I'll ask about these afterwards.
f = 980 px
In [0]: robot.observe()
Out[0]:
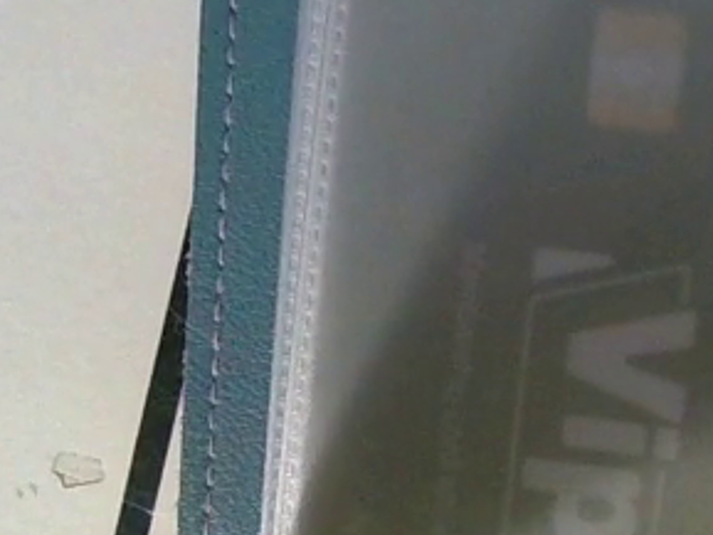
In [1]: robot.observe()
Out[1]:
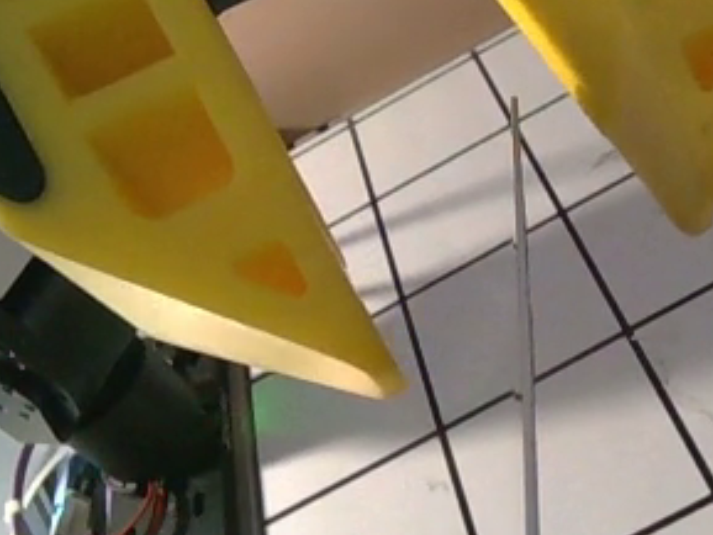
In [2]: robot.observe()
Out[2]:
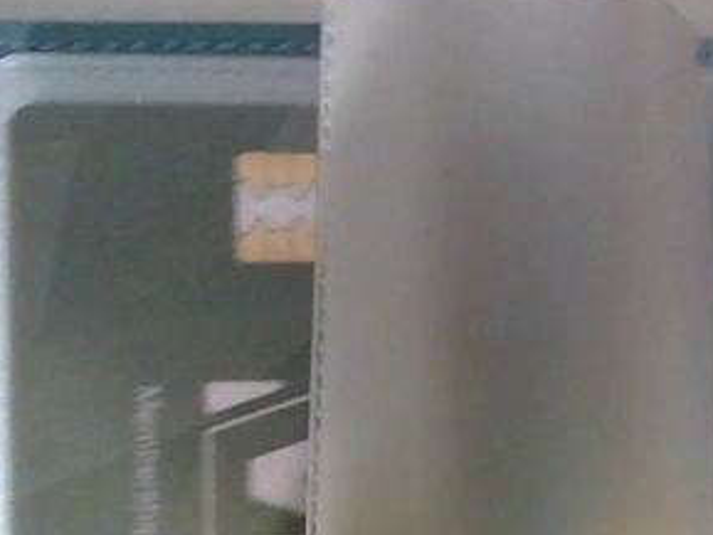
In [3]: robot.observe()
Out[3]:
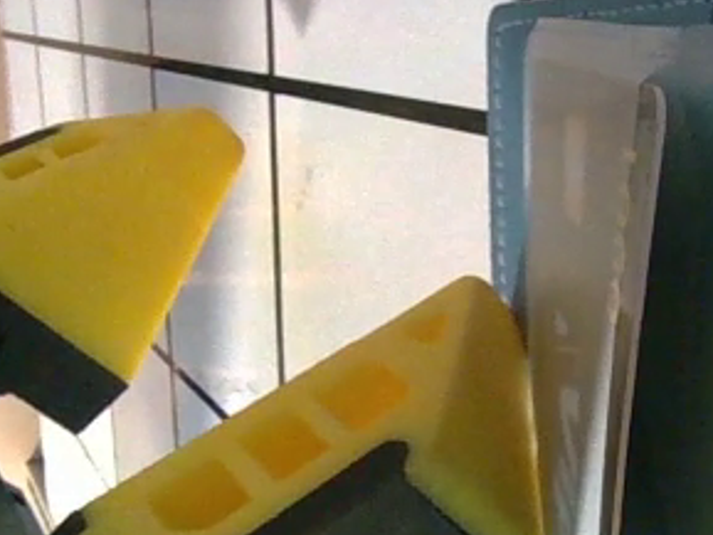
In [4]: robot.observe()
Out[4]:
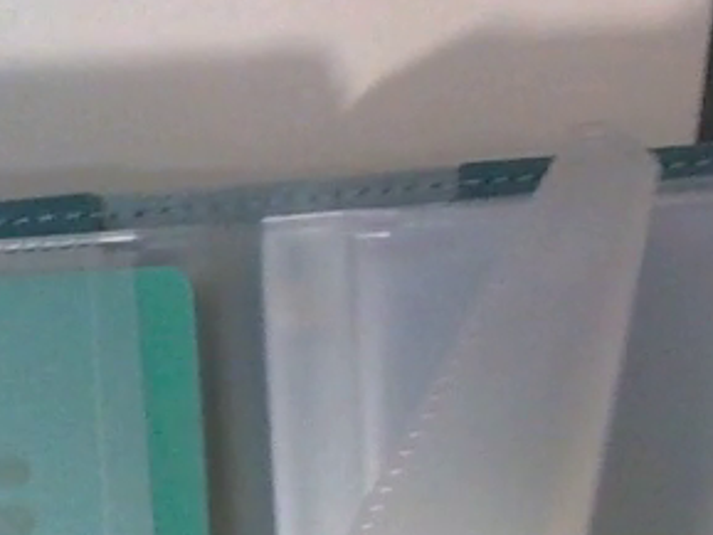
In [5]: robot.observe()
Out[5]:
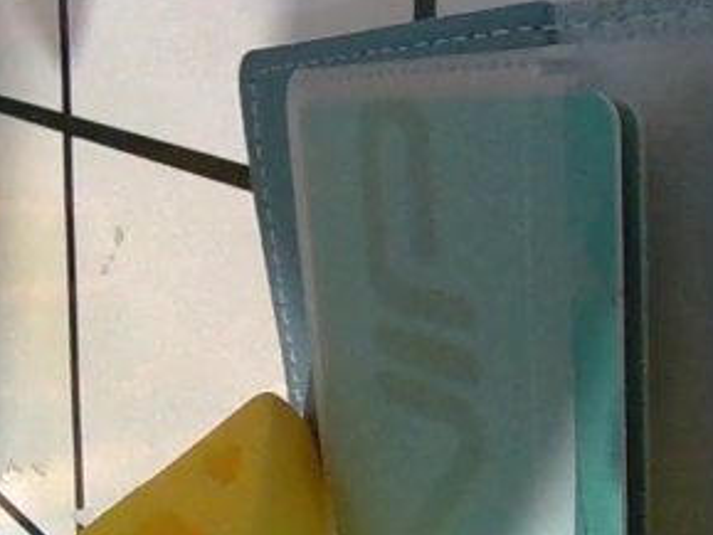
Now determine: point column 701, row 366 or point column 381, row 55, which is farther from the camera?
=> Point column 381, row 55.
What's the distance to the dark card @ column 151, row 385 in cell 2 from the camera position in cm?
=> 10.2 centimeters.
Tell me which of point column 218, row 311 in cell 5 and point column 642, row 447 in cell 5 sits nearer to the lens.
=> Point column 642, row 447 in cell 5.
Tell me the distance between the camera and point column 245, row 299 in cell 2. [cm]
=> 10.2 centimeters.
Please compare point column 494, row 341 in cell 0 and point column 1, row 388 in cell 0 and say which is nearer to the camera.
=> Point column 494, row 341 in cell 0.
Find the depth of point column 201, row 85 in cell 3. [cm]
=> 27.7 centimeters.
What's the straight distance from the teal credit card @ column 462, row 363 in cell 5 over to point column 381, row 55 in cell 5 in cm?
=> 4.2 centimeters.
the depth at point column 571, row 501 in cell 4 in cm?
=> 11.0 centimeters.
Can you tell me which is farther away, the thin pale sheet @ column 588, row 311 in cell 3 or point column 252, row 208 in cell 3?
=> Point column 252, row 208 in cell 3.
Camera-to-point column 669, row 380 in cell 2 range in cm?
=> 9.8 centimeters.
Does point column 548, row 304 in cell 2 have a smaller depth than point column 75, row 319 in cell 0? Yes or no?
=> Yes.
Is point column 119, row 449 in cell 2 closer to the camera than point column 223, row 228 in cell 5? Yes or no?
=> Yes.
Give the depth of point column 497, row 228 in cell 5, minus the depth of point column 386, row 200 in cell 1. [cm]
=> -51.5 centimeters.
